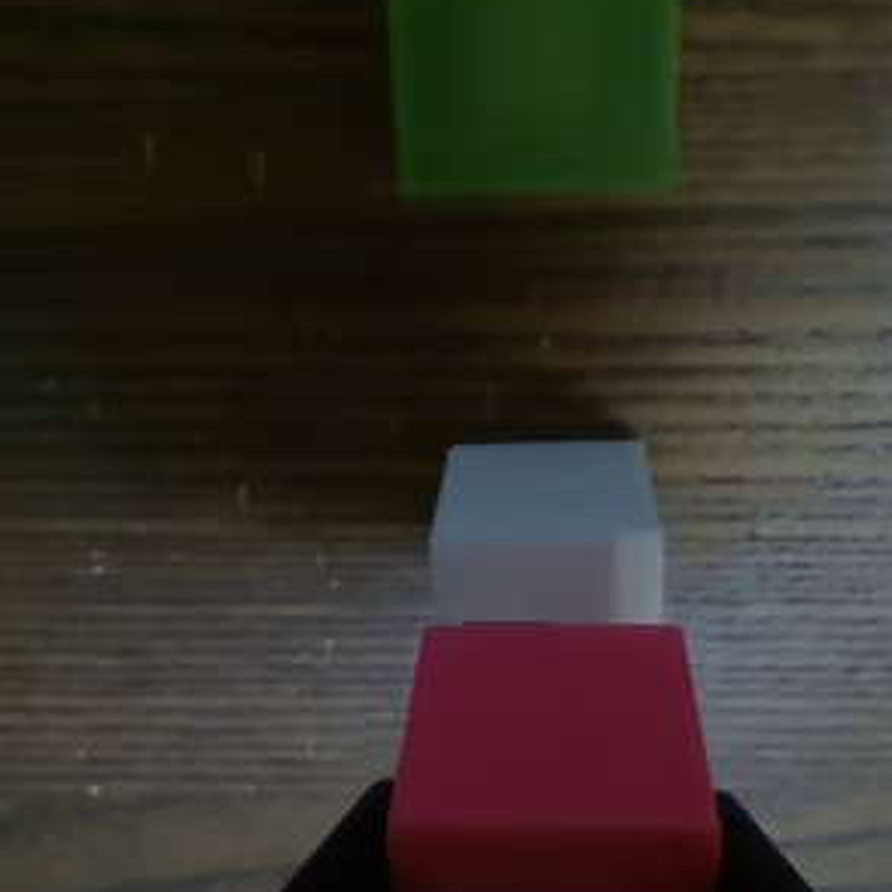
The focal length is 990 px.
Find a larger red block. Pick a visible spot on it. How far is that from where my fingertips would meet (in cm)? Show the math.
Where the fingertips would meet: pixel (541, 848), depth ~ 9.6 cm
Larger red block: pixel (555, 832), depth ~ 7.4 cm
Ahead = object depth - fingertip depth = 7.4 - 9.6 = -2.2 cm
Right of the fingertips ~ 0.1 cm
Down from the fingertips ~ -0.9 cm
Straight-line distance = sqrt(ahead**2 + right**2 + down**2) = sqrt((-2.2)**2 + 0.1**2 + (-0.9)**2) = 2.4 cm
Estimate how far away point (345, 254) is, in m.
0.121
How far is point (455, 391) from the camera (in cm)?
12.8
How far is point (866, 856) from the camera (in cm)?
16.2
